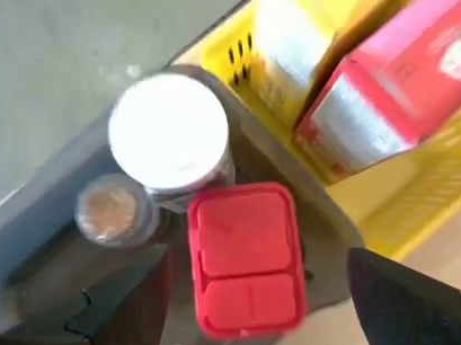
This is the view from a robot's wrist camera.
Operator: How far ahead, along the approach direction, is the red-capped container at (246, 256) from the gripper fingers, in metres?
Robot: 0.045 m or so.
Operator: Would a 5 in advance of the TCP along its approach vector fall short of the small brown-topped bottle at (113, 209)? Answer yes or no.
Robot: No.
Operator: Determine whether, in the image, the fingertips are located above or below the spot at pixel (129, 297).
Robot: In the image, the fingertips are above the spot at pixel (129, 297).
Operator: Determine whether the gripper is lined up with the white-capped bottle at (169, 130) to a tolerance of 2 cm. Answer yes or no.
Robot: No.
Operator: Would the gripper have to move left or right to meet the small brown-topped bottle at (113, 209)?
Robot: Looks like left.
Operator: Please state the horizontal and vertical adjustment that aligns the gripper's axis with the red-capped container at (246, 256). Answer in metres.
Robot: Move the gripper 0.002 m left and 0.024 m down.
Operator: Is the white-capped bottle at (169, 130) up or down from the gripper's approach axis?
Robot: For pointing at the white-capped bottle at (169, 130), the required vertical shift in the gripper's own frame is up.
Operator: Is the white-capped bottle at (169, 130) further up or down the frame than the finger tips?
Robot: In the frame, the white-capped bottle at (169, 130) appears further up.
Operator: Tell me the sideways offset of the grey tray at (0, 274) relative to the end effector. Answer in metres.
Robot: Close to 0.156 m left.
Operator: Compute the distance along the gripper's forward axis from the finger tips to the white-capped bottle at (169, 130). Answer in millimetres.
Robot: 43 mm along the approach axis.
